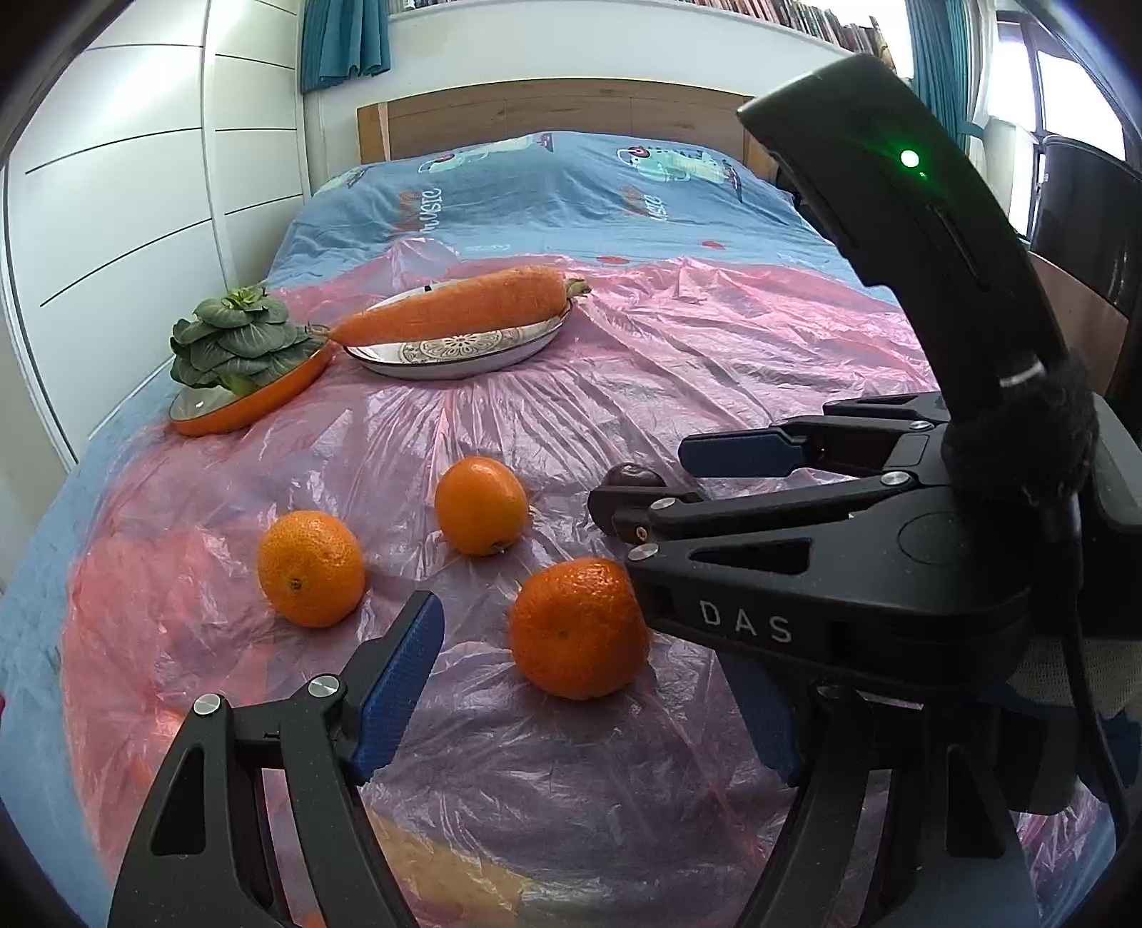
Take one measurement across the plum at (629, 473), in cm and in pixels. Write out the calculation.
Real span ~ 2.1 cm
Opposite edges: (606, 473), (660, 475)
Span in pixels = sqrt((660 - 606)**2 + (475 - 473)**2) = 54 px
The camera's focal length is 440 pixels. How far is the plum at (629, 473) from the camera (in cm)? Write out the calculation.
Distance = focal length * real span / span in pixels = 440 * 2.1 / 54 = 17.1 cm
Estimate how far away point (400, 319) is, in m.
0.287
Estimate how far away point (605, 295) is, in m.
0.377
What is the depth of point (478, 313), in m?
0.303
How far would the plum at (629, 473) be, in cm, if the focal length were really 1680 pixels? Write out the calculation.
Distance = focal length * real span / span in pixels = 1680 * 2.1 / 54 = 65.3 cm
